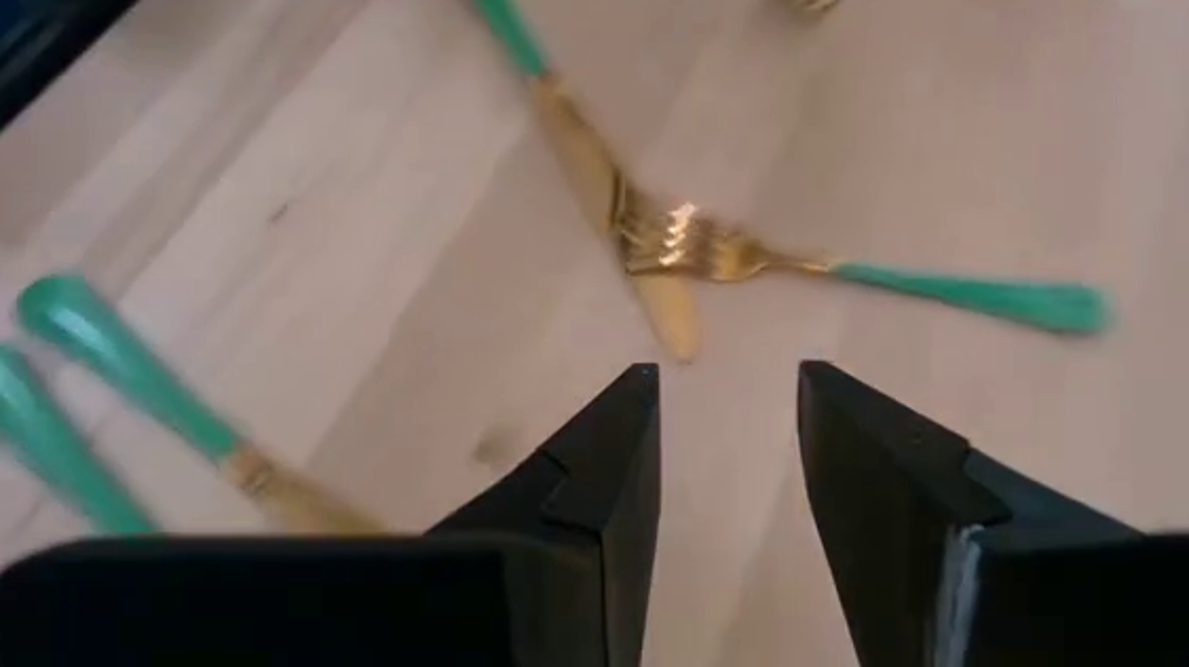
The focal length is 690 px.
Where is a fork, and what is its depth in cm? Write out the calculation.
Pixel: (681, 241)
Opposite edges: (624, 232), (1105, 301)
Size in pixels = √((1105 - 624)² + (301 - 232)²) = 486 px
Physical size ≈ 17.7 cm
Depth = focal length × physical size / size in pixels = 690 × 17.7 / 486 = 25.1 cm
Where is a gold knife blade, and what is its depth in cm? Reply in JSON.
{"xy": [581, 146], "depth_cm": 27.1}
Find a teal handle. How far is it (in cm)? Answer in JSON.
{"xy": [28, 423], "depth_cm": 22.4}
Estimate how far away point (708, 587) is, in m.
0.209
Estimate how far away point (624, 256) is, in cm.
25.2
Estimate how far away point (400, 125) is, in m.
0.274
